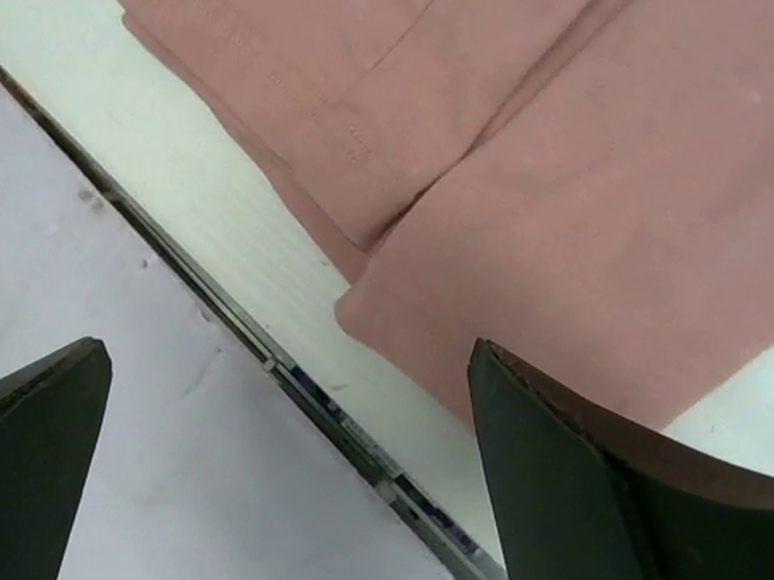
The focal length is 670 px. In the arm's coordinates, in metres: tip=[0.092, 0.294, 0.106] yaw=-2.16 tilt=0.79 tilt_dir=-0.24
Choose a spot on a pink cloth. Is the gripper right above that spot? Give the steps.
Pink cloth: at (550, 96)
Going straight down, the gripper lands at: (376, 298)
Offset right in the image ≈ 0.051 m
Offset up in the image ≈ 0.064 m
Image right, in the arm's axes = (cos(yaw), sin(yaw)) = (cos(-2.16), sin(-2.16)) = (-0.556, -0.831)
Image up, in the arm's axes = (-sin(yaw), cos(yaw)) = (0.831, -0.556)
Move = offset right × image right + offset up × image up = 0.051 × (-0.556, -0.831) + 0.064 × (0.831, -0.556) = (0.025, -0.078) m
Goal = tip + move = (0.092, 0.294) + (0.025, -0.078) = (0.117, 0.216) m
Length of the move = √(0.025² + (-0.078)²) = 0.082 m
Lined up (within 0.02 m)? 0.082 ≥ 0.02, so no
